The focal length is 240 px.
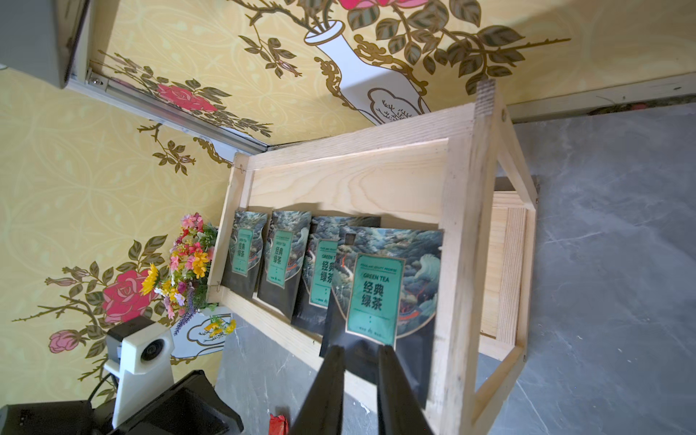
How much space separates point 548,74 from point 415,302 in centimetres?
30.6

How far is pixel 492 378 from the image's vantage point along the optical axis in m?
0.19

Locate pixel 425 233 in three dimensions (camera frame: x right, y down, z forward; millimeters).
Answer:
(43, 9, 150)

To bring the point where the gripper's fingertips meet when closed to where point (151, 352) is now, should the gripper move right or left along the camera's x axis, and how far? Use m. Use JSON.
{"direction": "left", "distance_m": 0.201}

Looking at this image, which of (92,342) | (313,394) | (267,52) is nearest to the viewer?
(313,394)

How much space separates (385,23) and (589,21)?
0.19m

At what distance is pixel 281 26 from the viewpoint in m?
0.30

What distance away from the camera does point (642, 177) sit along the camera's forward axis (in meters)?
0.25

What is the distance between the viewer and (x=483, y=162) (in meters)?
0.12

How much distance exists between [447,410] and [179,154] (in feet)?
2.61

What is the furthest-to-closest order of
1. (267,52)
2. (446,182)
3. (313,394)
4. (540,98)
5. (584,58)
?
1. (267,52)
2. (540,98)
3. (584,58)
4. (446,182)
5. (313,394)

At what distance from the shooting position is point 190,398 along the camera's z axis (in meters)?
0.26

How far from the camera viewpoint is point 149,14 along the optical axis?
333 millimetres

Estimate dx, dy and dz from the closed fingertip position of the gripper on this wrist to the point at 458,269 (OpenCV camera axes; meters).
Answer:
(0.053, -0.026, 0.032)

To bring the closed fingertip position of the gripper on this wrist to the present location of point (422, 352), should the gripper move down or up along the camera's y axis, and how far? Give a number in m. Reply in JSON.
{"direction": "down", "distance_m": 0.020}

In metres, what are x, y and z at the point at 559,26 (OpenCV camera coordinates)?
(0.191, -0.168, 0.229)

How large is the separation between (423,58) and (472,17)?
0.230 ft

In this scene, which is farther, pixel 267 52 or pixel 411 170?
pixel 267 52

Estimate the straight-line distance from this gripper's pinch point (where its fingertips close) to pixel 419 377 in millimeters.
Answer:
65

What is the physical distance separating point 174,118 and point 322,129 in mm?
397

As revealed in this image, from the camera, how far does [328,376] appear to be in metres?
0.08

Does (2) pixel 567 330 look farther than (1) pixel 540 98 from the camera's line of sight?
No

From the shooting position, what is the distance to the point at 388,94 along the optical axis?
386mm

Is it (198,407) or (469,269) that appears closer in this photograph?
(469,269)

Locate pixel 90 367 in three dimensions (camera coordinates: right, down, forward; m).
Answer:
(-0.617, 0.322, 0.569)

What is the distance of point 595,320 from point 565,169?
0.16 metres

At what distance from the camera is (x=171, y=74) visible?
0.47 metres
